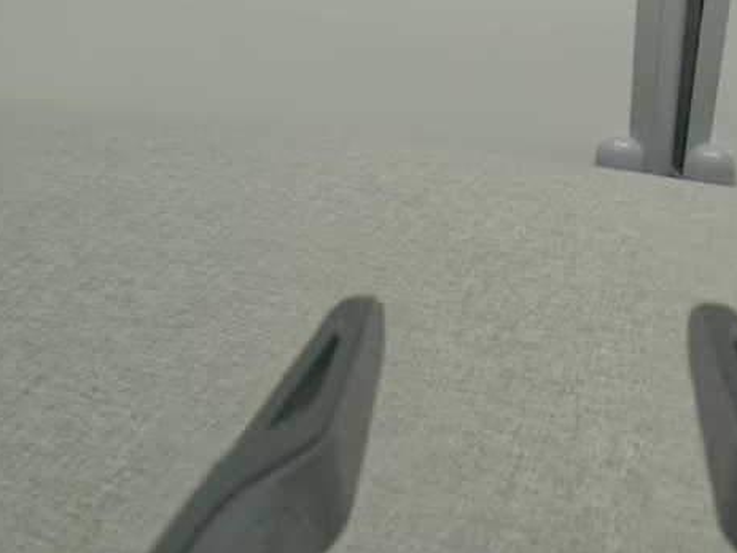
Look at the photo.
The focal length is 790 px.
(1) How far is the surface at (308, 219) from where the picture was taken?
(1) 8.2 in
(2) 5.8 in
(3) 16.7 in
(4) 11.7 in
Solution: (4)
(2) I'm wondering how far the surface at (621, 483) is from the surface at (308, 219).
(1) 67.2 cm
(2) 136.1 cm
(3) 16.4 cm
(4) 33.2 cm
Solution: (3)
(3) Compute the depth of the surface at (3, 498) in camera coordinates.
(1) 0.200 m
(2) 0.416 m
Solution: (1)
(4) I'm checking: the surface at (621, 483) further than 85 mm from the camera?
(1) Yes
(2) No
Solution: (1)
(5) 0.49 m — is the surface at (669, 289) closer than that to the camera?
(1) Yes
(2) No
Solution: (1)
